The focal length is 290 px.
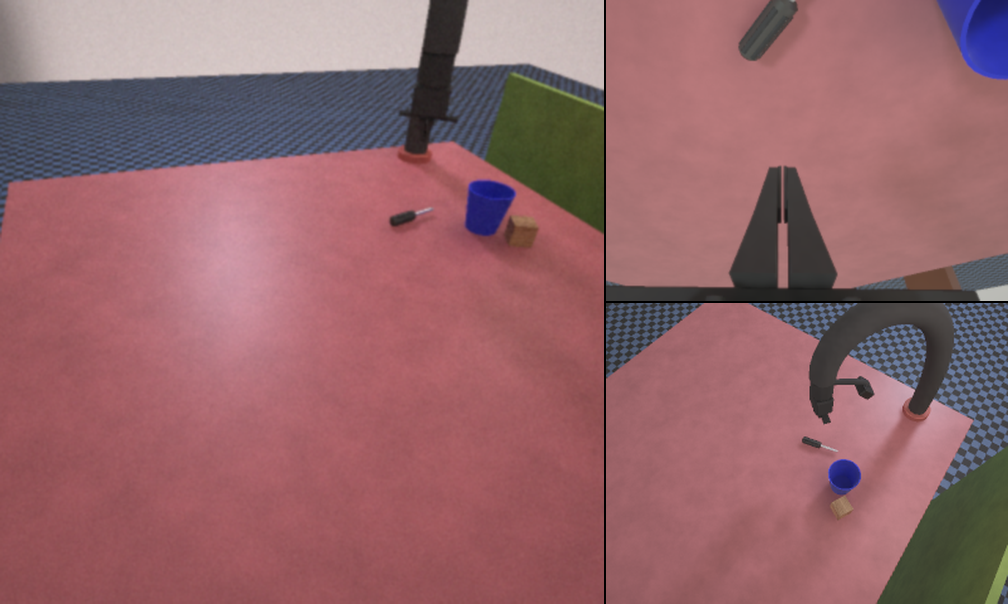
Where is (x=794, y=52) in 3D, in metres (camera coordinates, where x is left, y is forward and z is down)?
(0.012, 0.265, -0.092)

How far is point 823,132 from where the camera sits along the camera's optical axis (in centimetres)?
35.5

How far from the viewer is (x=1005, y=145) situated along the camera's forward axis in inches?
15.78

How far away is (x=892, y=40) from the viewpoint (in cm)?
26.5

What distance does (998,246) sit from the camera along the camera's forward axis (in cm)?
66.4

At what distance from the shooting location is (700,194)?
1.453 feet

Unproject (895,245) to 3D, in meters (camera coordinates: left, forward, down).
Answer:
(-0.171, 0.633, 0.186)

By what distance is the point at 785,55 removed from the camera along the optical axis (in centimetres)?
26.6

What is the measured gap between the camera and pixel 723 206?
1.553 feet

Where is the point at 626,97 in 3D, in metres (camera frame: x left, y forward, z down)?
(0.192, 0.286, -0.056)

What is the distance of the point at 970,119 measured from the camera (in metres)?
0.36

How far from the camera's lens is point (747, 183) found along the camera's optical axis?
1.402 ft
